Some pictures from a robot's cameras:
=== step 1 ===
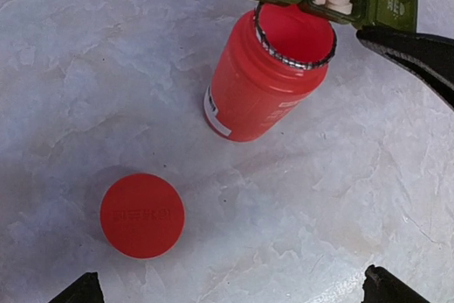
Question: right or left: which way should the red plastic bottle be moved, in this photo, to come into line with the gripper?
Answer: Left.

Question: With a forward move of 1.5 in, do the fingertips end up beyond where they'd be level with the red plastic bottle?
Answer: No.

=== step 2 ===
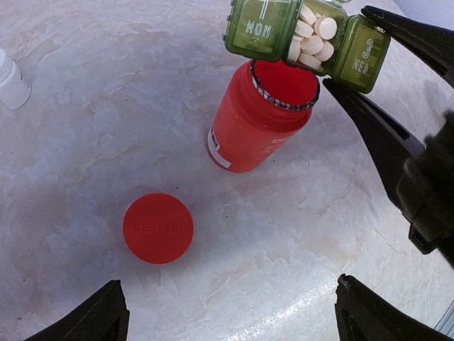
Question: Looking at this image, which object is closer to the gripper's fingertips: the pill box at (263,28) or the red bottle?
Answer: The red bottle.

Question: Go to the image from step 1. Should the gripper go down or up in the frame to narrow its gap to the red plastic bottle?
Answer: Up.

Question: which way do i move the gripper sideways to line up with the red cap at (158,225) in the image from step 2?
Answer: Left.

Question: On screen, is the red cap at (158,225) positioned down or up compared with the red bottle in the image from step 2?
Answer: Down.

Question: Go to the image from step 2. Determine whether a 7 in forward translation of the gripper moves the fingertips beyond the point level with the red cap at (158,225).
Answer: Yes.

